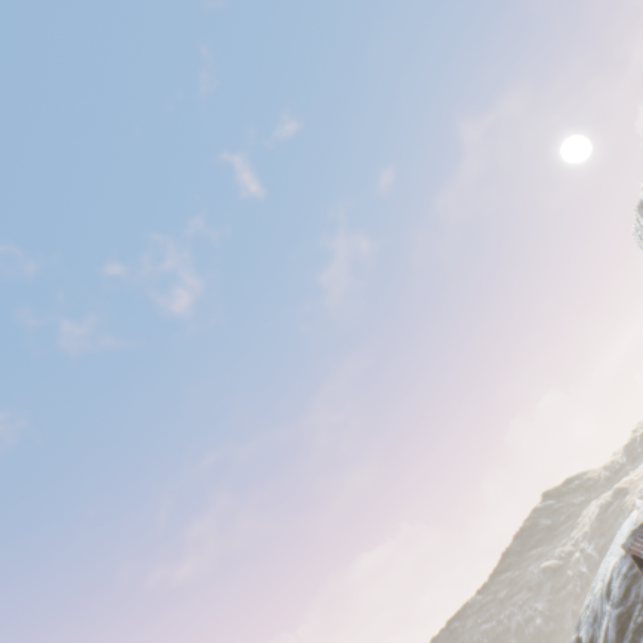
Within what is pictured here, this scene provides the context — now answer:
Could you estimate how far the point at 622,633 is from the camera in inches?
1138

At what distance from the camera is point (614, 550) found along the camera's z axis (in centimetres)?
3460

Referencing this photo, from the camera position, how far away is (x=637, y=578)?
98.0 feet

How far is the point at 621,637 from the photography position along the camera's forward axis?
94.7 ft

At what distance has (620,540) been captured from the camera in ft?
111
